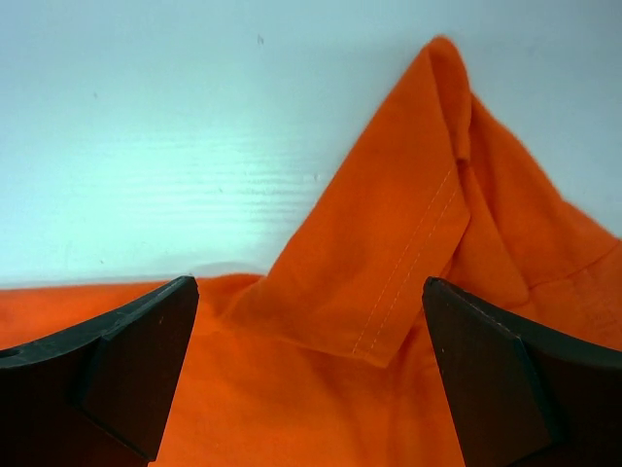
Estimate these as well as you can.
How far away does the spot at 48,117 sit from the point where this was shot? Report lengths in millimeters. 220 mm
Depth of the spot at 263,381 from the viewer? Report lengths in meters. 0.185 m
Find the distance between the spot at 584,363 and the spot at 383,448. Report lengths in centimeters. 14.1 cm
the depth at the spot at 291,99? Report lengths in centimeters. 19.9 cm
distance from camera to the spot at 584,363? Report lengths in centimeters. 6.2 cm
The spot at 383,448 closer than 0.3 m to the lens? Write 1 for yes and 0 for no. 1
